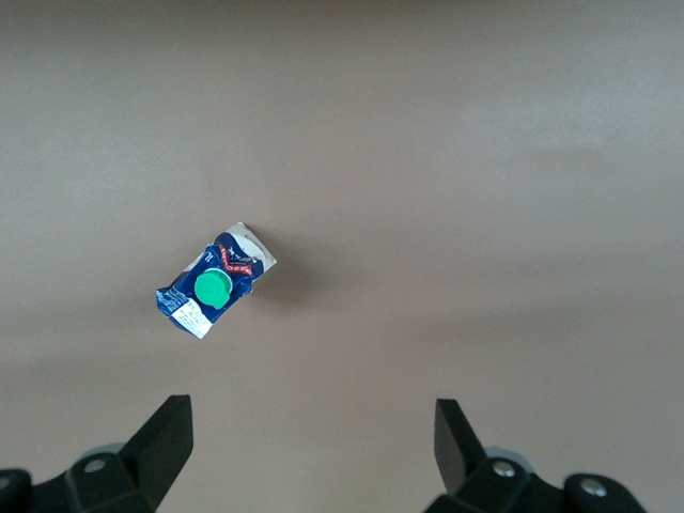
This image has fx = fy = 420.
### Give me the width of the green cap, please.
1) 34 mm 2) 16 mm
1

